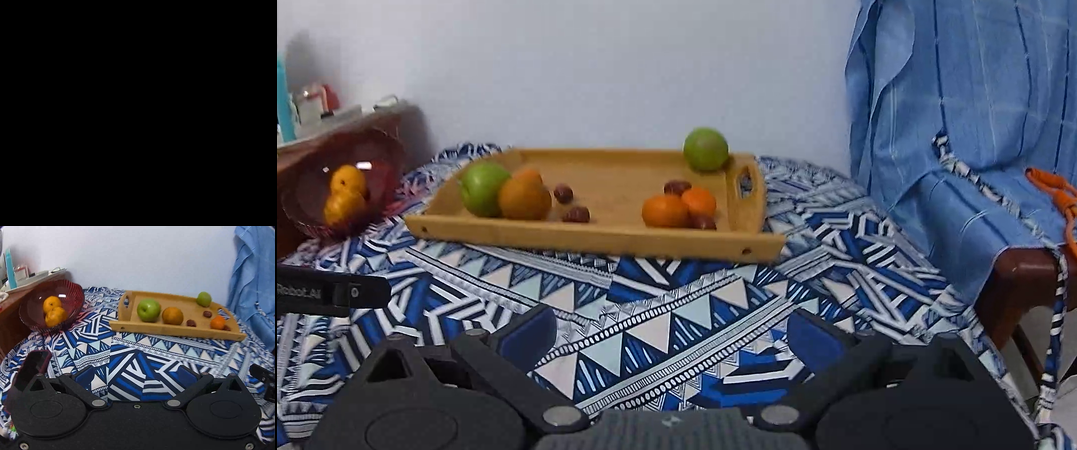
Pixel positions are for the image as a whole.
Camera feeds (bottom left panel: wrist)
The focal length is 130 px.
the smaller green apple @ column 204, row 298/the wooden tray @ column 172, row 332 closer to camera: the wooden tray
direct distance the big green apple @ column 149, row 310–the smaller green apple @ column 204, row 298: 11 inches
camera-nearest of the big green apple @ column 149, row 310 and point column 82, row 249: the big green apple @ column 149, row 310
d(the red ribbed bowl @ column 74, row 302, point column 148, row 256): 16 inches
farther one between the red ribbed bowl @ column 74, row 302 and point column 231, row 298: point column 231, row 298
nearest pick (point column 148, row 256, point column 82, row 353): point column 82, row 353
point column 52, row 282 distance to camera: 14 inches
